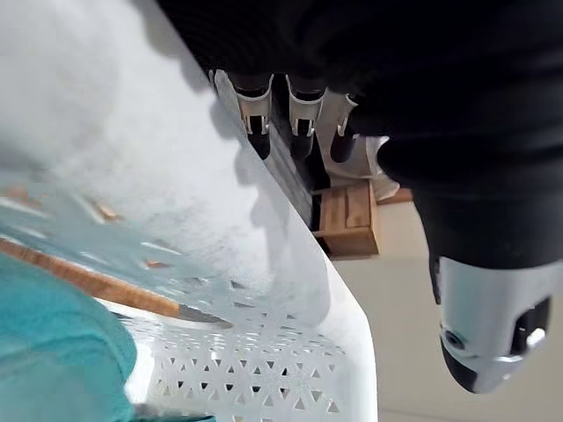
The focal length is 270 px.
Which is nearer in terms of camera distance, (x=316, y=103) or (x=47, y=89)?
(x=47, y=89)

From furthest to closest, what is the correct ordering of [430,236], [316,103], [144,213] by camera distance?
1. [316,103]
2. [430,236]
3. [144,213]

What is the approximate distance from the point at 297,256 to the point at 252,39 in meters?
0.06

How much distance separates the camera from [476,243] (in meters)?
0.06

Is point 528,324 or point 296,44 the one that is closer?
point 296,44

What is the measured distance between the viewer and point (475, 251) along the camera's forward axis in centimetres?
6.4

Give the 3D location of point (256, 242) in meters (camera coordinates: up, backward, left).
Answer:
(-0.006, -0.070, 0.009)

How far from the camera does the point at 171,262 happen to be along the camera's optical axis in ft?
0.21

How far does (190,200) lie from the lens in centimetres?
5.4

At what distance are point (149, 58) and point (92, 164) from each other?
0.02m

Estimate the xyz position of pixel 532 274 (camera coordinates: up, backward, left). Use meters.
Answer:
(-0.014, -0.064, -0.059)

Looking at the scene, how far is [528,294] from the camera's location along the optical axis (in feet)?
0.22

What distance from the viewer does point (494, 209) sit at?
53 mm

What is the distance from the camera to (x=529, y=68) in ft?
0.13

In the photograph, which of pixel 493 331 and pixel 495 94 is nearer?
pixel 495 94

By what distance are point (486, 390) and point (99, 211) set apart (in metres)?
0.15

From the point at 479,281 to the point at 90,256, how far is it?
3.84 inches

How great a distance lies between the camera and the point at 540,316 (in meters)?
0.08

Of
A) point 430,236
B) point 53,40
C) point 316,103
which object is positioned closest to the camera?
point 53,40

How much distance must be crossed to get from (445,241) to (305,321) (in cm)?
6.7

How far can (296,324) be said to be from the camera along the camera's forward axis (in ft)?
0.39

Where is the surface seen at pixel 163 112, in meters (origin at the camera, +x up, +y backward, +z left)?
(0.018, -0.045, 0.021)
